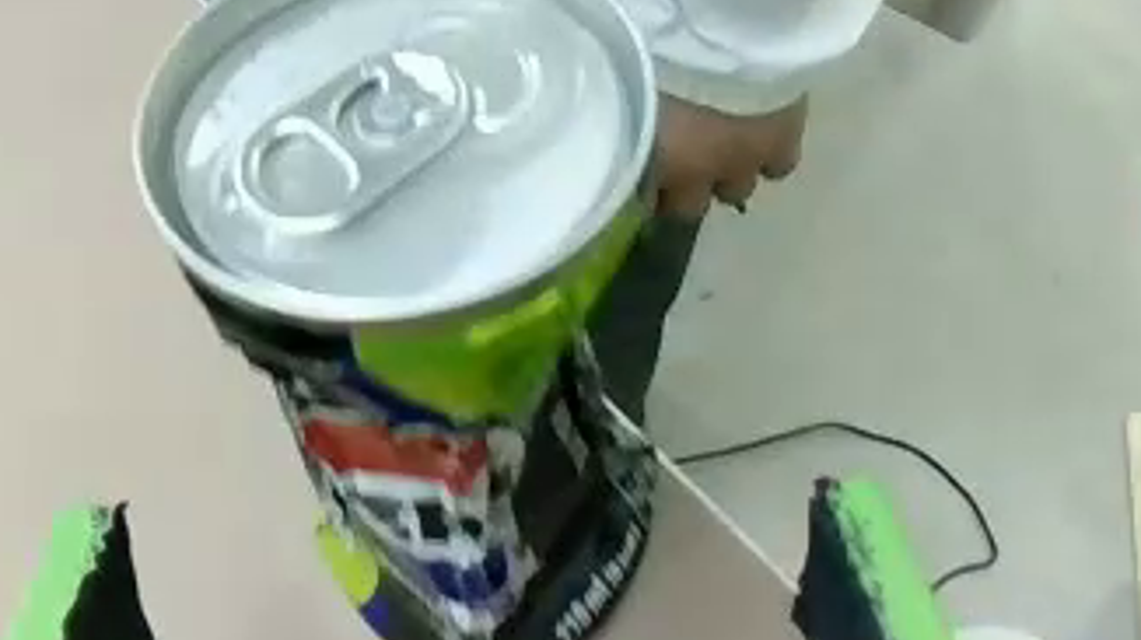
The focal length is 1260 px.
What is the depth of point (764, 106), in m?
0.43
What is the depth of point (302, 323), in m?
0.11
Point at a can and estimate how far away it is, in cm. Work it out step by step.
Pixel: (393, 134)
Opposite edges: (273, 384), (638, 199)
Size in the image = sqrt((638 - 273)^2 + (384 - 199)^2) = 409 px
Physical size ≈ 4.1 cm
Depth = focal length * physical size / size in the image = 1260 * 4.1 / 409 = 12.6 cm
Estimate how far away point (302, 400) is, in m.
0.13
